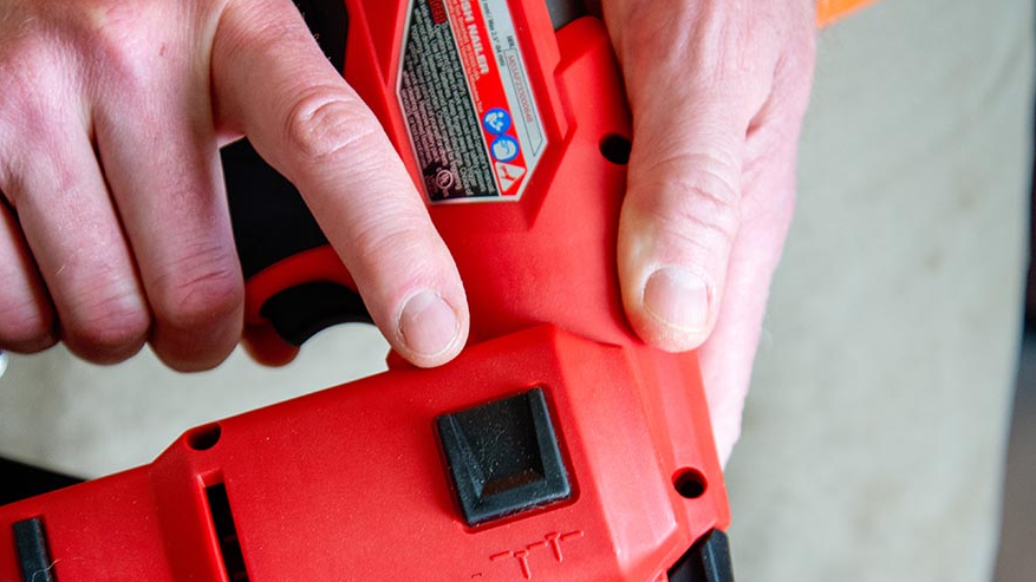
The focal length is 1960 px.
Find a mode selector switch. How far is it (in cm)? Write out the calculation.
Position in the image: (505, 457)
Endpoints: (476, 406), (532, 510)
Apparent span = √((532 - 476)² + (510 - 406)²) = 118 px
Physical span ≈ 2.5 cm
Distance from the camera = focal length × physical span / apparent span = 1960 × 2.5 / 118 = 41.5 cm
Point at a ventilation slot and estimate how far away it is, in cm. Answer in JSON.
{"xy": [230, 549], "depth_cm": 42.8}
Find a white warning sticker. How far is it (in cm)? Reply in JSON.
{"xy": [466, 70], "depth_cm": 45.3}
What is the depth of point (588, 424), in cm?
42.0
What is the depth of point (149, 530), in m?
0.433
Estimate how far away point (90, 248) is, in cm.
48.0
